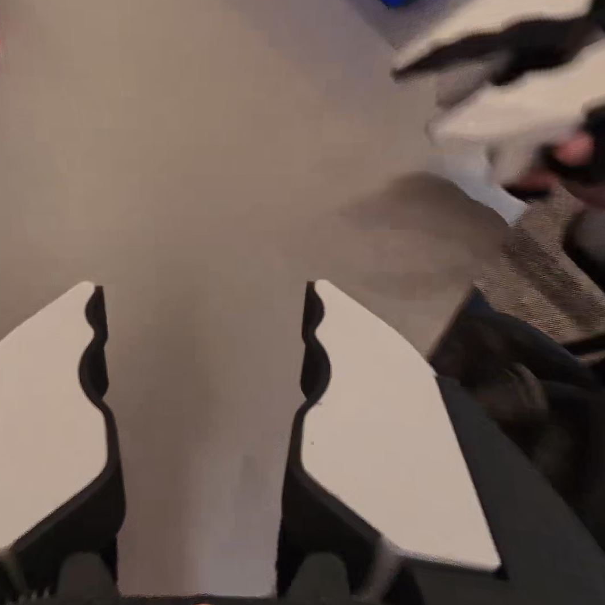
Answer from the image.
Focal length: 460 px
Which one is closer up, the surface at [278, 577] or the surface at [60, 14]? Reply in plain English. -> Pretty sure it's the surface at [278, 577].
Is it the surface at [309, 221] or the surface at [471, 415] that's farther from the camera? Reply in plain English. -> The surface at [309, 221], I'd say.
What depth does the camera see the surface at [236, 513] at? Reply in plain English. -> It's roughly 21.0 centimeters from the lens.
What distance separates the surface at [495, 271] from the camera? Reply in plain English. -> Depth: 138.8 centimeters.
Work out how far the surface at [60, 14] is from the surface at [471, 415]. Reply in plain English. -> It comes to 30.9 centimeters.
Does the surface at [258, 475] sit beyond the 30 centimeters mark from the camera? -> No.
